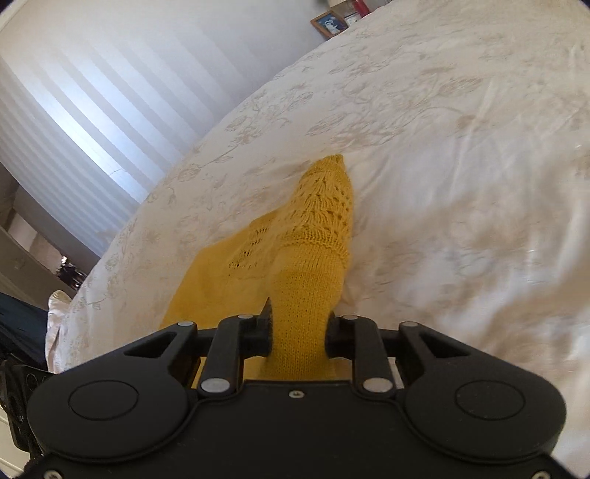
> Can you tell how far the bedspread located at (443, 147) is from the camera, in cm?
20.6 cm.
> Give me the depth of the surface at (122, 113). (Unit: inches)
39.5 in.
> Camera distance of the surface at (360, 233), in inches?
8.5 in.
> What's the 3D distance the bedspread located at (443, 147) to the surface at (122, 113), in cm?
135.2 cm.
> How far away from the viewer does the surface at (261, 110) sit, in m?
0.562 m.
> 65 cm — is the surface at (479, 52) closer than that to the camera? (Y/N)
Y.
